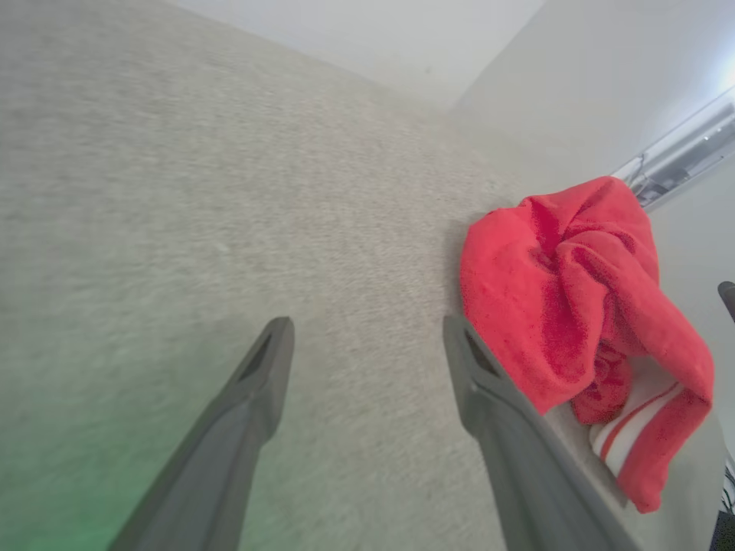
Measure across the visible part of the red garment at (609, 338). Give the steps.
Physical size ≈ 15.8 cm
Edges: (515, 208), (684, 441)
Apparent size = √((684 − 515)² + (441 − 208)²) = 288 px
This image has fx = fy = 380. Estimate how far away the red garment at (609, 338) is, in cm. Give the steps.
Depth = focal length × physical size ÷ apparent size = 380 × 15.8 ÷ 288 = 20.8 cm
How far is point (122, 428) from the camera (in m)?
0.105
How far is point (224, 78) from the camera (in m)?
0.220
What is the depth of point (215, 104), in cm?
20.1
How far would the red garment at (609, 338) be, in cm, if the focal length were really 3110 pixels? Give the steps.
Depth = focal length × physical size ÷ apparent size = 3110 × 15.8 ÷ 288 = 170.6 cm
